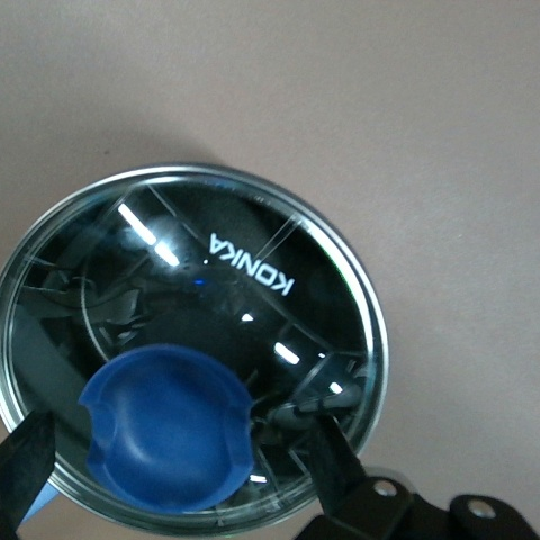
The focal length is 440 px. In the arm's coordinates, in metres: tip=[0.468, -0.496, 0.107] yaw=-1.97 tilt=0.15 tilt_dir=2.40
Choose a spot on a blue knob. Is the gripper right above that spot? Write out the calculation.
Blue knob: at (168, 428)
Spot straight below the gripper: (183, 439)
Offset right in the picture ~ -0.003 m
Offset up in the picture ~ 0.014 m
Picture right, in the arm's axes = (cos(yaw), sin(yaw)) = (cos(-1.97), sin(-1.97)) = (-0.389, -0.921)
Picture up, in the arm's axes = (-sin(yaw), cos(yaw)) = (0.921, -0.389)
Move = offset right * picture right + offset up * picture up = -0.003 * (-0.389, -0.921) + 0.014 * (0.921, -0.389) = (0.014, -0.003) m
Target = tip + move = (0.468, -0.496) + (0.014, -0.003) = (0.482, -0.499) m
Distance to move = sqrt(0.014**2 + (-0.003)**2) = 0.014 m
Lined up (within 0.02 m)? 0.014 < 0.02, so yes
